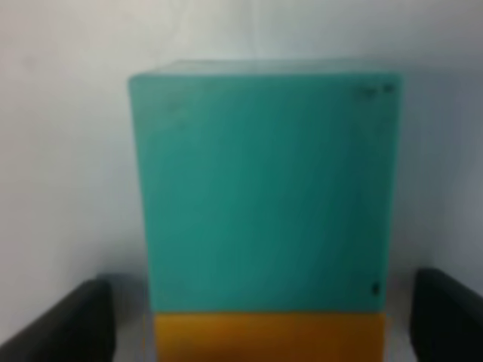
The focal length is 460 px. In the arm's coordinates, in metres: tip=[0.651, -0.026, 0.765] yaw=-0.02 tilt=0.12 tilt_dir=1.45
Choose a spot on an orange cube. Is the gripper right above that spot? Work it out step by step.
Orange cube: pixel (267, 338)
Going straight down, the gripper lands at: (252, 296)
Offset right in the picture: about 0.001 m
Offset up in the picture: about 0.006 m (measured in the arm's xy plane; from this camera angle, the point appears below the landing spot)
Picture right, in the arm's axes = (cos(yaw), sin(yaw)) = (cos(-0.02), sin(-0.02)) = (1.000, -0.020)
Picture up, in the arm's axes = (-sin(yaw), cos(yaw)) = (0.020, 1.000)
Move = offset right * picture right + offset up * picture up = 0.001 * (1.000, -0.020) + 0.006 * (0.020, 1.000) = (0.001, 0.006) m
Goal = tip + move = (0.651, -0.026) + (0.001, 0.006) = (0.652, -0.020) m
Length of the move = sqrt(0.001^2 + 0.006^2) = 0.006 m
Lined up (within 0.02 m)? 0.006 < 0.02, so yes
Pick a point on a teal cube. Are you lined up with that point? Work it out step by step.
Teal cube: pixel (264, 189)
Going straight down, the gripper lands at: (252, 296)
Offset right in the picture: about -0.001 m
Offset up in the picture: about 0.037 m
Picture right, in the arm's axes = (cos(yaw), sin(yaw)) = (cos(-0.02), sin(-0.02)) = (1.000, -0.020)
Picture up, in the arm's axes = (-sin(yaw), cos(yaw)) = (0.020, 1.000)
Move = offset right * picture right + offset up * picture up = -0.001 * (1.000, -0.020) + 0.037 * (0.020, 1.000) = (0.000, 0.037) m
Goal = tip + move = (0.651, -0.026) + (0.000, 0.037) = (0.651, 0.011) m
Length of the move = sqrt(0.000^2 + 0.037^2) = 0.037 m
Lined up (within 0.02 m)? 0.037 >= 0.02, so no
